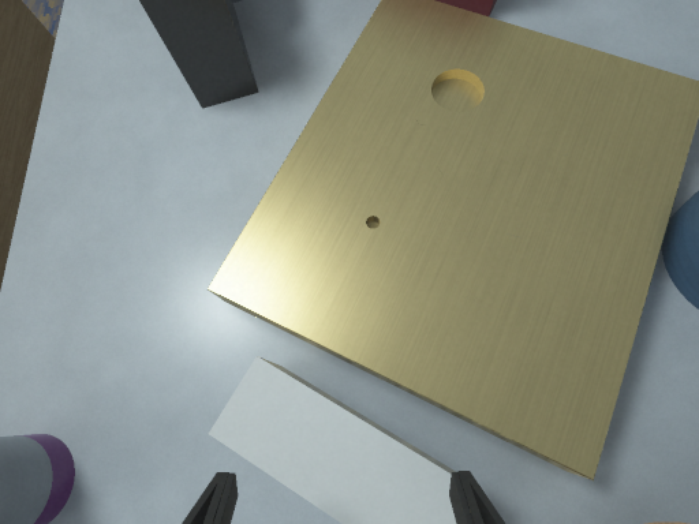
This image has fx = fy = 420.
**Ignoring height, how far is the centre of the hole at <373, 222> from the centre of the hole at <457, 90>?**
roughly 3.5 inches

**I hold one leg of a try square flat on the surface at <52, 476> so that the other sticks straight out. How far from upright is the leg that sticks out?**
roughly 89°

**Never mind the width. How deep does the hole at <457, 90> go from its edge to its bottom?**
roughly 0.3 inches

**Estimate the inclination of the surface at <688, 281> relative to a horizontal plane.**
roughly 82°

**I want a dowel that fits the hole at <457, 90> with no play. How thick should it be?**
roughly 1.1 inches

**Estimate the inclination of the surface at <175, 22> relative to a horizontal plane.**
roughly 90°

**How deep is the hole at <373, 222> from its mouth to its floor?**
roughly 0.3 inches

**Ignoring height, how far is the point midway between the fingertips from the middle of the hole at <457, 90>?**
roughly 7.5 inches

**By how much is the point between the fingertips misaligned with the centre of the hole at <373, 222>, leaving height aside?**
roughly 4.1 inches

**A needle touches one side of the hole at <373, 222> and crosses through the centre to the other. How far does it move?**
roughly 0.3 inches

